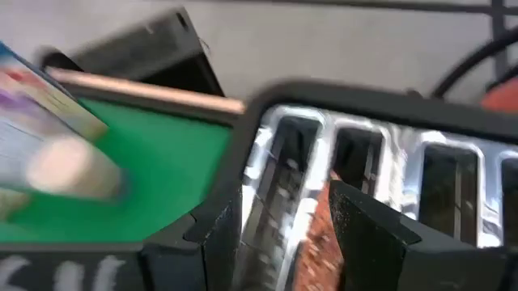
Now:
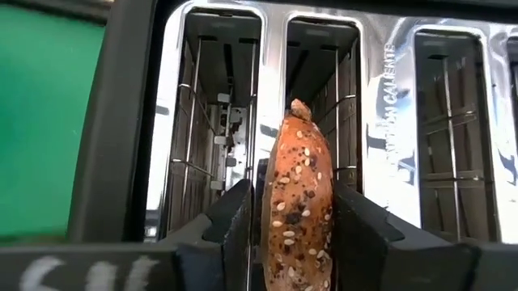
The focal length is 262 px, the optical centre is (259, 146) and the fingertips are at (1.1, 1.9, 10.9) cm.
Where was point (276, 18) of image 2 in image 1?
[331, 124]
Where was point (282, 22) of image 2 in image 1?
[335, 127]
